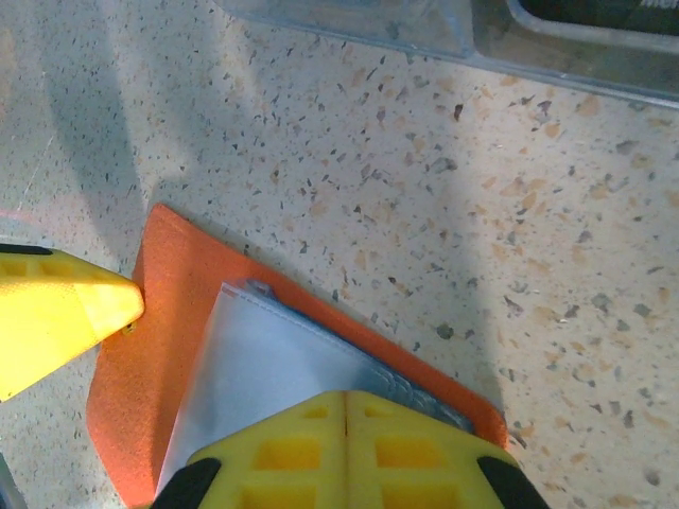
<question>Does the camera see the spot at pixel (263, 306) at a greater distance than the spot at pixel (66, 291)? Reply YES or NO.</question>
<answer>NO</answer>
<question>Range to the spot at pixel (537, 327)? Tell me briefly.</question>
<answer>Looks like 7.9 cm.</answer>
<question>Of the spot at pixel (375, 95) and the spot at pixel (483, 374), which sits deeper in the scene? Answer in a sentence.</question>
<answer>The spot at pixel (375, 95) is deeper.</answer>
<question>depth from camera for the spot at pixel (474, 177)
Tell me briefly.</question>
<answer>Roughly 8.8 cm.</answer>
